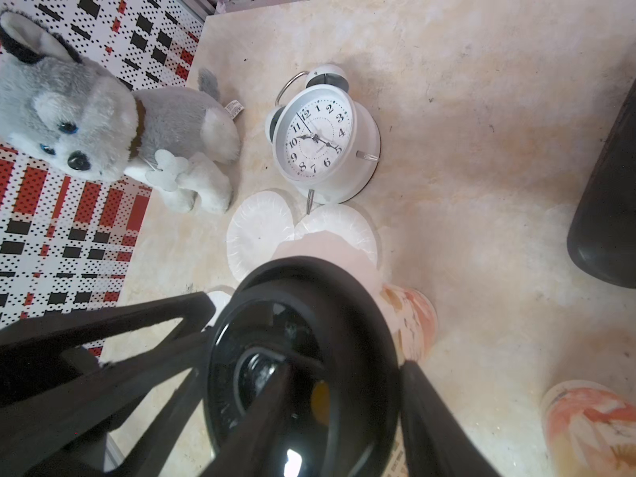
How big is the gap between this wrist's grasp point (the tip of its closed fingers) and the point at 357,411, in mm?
9

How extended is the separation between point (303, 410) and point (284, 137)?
0.271 metres

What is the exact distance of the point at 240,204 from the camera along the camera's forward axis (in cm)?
39.8

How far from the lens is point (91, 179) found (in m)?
0.305

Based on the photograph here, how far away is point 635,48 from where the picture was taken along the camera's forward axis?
18.5 centimetres

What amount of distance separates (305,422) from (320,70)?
29.5 centimetres

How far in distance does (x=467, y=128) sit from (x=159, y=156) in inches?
13.43

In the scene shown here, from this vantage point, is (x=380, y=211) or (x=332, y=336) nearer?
(x=332, y=336)

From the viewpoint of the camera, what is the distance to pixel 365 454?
0.091 m

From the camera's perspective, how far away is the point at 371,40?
1.042ft

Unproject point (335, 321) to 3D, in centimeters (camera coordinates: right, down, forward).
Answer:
(0.7, 2.6, 9.0)

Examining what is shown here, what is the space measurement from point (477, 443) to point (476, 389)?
0.039 m

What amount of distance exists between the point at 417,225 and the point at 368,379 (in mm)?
197

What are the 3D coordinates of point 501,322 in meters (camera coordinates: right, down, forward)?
(0.155, 0.066, 0.211)

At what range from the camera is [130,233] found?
0.557 m

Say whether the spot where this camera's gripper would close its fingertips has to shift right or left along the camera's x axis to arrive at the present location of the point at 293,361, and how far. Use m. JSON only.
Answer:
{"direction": "left", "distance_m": 0.018}

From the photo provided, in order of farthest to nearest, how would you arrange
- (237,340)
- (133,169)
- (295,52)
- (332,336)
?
(295,52) → (133,169) → (237,340) → (332,336)

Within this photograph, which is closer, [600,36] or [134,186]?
[600,36]

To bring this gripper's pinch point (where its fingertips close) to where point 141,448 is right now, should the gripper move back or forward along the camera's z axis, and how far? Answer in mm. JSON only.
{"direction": "forward", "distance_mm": 23}

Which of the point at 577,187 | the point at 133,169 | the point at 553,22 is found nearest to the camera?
the point at 577,187

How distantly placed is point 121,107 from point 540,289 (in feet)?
1.402

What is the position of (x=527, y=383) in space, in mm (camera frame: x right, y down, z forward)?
(166, 107, 197)

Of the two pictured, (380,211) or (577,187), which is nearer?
(577,187)

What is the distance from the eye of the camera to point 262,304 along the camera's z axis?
0.351 feet

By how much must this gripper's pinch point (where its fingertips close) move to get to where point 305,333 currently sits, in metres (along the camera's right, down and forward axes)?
(-0.014, -0.018, 0.001)

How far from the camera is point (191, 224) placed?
451 mm

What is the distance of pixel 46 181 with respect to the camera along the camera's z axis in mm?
456
